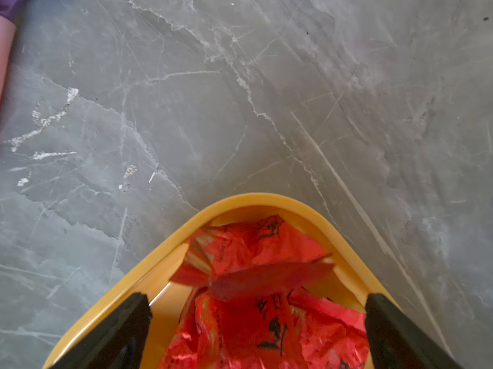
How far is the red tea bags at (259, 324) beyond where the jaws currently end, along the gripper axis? 0.013 meters
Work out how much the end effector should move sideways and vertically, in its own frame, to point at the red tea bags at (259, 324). right: 0.002 meters, down: 0.032 meters
